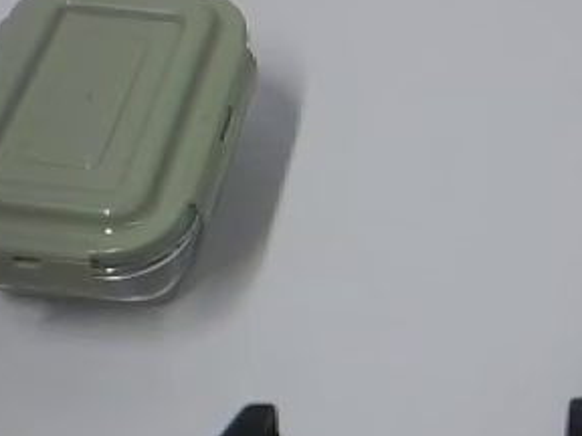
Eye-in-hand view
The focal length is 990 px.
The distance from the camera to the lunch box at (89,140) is 38 cm.
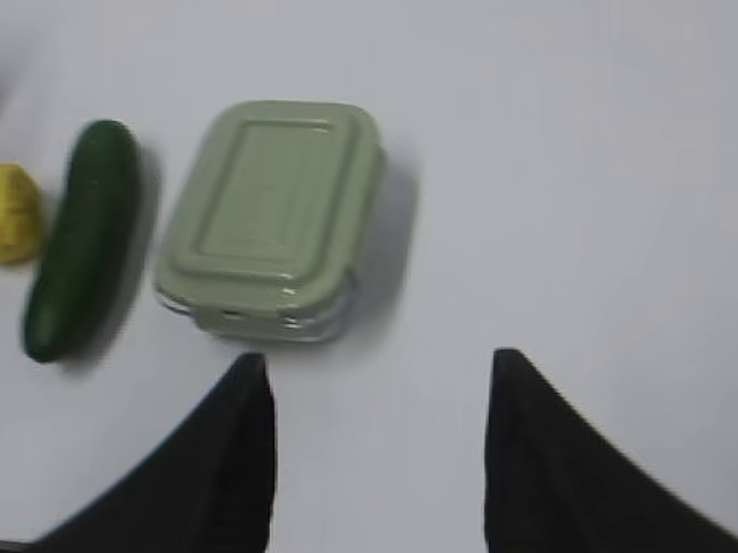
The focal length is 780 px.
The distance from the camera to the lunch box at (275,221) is 39 cm.
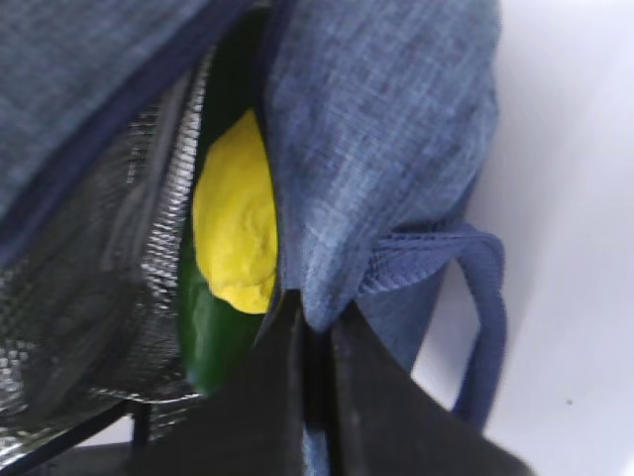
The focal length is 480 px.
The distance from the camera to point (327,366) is 9 cm.
